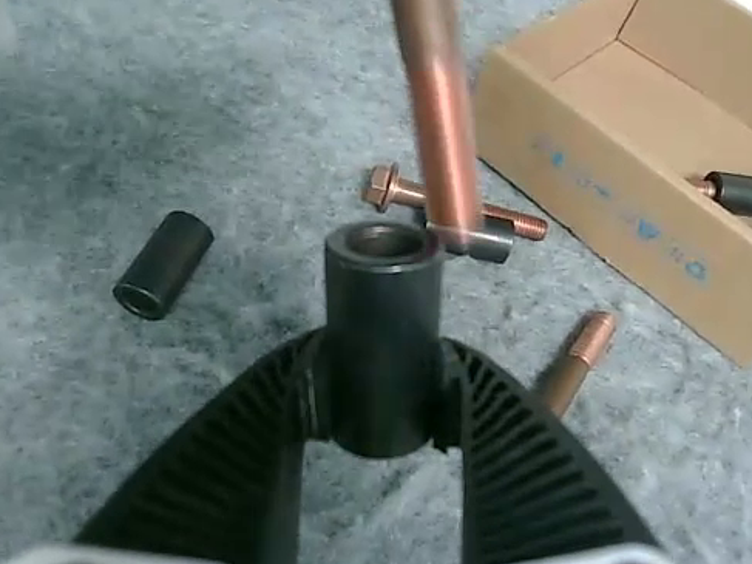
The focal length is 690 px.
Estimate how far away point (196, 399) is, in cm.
21.1
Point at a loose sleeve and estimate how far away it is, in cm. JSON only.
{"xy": [164, 265], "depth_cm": 22.5}
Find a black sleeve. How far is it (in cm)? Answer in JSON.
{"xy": [379, 332], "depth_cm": 10.8}
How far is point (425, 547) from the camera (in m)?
0.198
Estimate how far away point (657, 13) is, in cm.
37.2
